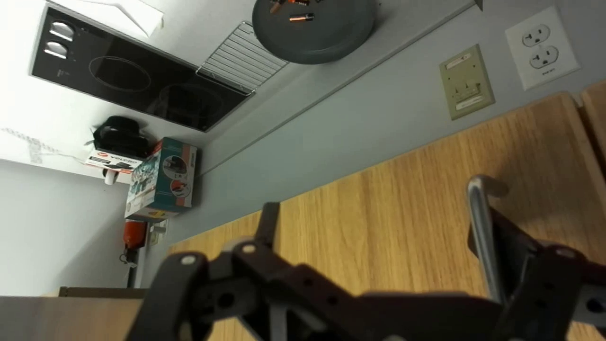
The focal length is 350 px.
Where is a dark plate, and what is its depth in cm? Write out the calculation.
Pixel: (314, 41)
Endpoints: (254, 31), (370, 31)
Size in the image = 370 - 254 = 116 px
Physical size: about 25.1 cm
Distance = focal length * physical size / size in the image = 350 * 25.1 / 116 = 75.7 cm
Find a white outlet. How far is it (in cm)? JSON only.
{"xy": [537, 39], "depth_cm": 51.7}
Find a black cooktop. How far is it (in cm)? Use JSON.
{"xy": [89, 58], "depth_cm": 85.2}
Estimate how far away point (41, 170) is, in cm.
145.6
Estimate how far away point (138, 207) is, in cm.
119.0
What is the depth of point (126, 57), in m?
0.852
